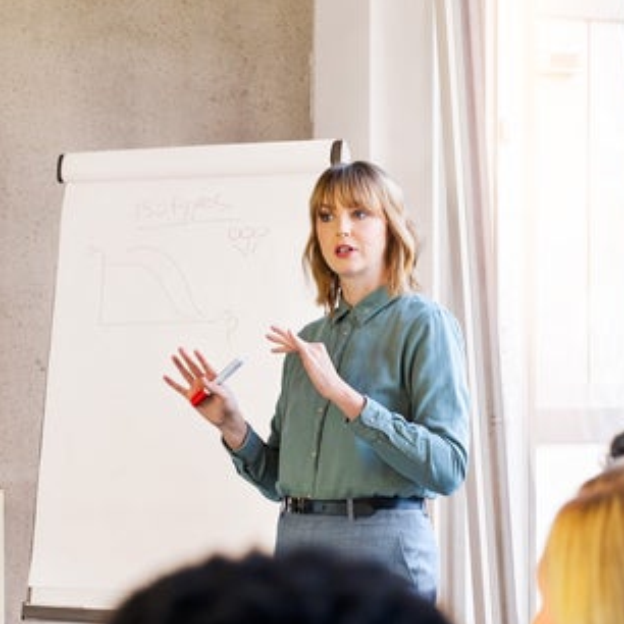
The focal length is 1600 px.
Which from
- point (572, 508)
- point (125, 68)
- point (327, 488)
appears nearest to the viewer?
point (572, 508)

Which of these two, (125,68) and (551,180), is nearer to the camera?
(551,180)

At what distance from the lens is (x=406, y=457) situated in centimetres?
282

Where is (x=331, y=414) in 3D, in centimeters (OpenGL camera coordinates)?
(4, -19, -300)

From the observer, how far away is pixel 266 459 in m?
3.20

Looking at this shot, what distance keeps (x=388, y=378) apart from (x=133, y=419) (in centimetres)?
99

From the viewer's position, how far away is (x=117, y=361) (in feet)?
12.5

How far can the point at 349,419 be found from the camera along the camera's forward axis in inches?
113

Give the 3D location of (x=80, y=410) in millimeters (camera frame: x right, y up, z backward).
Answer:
(-548, -235, -3812)

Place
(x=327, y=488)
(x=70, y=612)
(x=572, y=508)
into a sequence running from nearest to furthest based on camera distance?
(x=572, y=508), (x=327, y=488), (x=70, y=612)

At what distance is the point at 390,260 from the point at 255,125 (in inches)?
57.5

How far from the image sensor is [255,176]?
3.85m

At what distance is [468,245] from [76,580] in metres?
1.20

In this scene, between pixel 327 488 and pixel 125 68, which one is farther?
pixel 125 68

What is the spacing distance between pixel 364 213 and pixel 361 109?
41.6 inches

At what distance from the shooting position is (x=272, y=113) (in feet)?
14.7

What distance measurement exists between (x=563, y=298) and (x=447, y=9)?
873 mm

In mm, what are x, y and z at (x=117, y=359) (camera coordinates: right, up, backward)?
(-461, -115, -3820)

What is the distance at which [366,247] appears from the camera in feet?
10.1

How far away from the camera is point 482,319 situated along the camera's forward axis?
3.64 m

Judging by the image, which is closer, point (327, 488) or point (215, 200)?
point (327, 488)

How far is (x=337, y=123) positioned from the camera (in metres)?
4.28

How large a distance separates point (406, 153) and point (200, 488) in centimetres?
98
